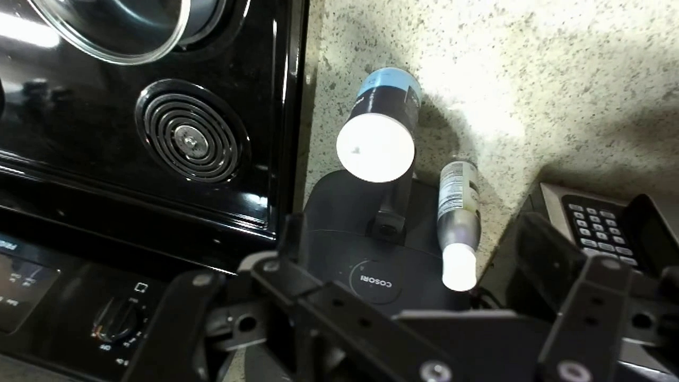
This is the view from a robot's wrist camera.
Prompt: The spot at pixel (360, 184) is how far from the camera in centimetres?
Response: 57.3

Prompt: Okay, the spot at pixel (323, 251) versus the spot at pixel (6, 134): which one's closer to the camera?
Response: spot at pixel (323, 251)

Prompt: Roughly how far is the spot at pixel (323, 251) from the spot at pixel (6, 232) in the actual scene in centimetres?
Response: 50.9

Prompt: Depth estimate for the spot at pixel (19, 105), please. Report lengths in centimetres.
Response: 64.0

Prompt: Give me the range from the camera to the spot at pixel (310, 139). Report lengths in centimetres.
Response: 61.3

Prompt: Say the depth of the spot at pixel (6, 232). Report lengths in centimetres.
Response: 59.9

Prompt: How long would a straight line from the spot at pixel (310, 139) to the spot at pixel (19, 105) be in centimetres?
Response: 48.3

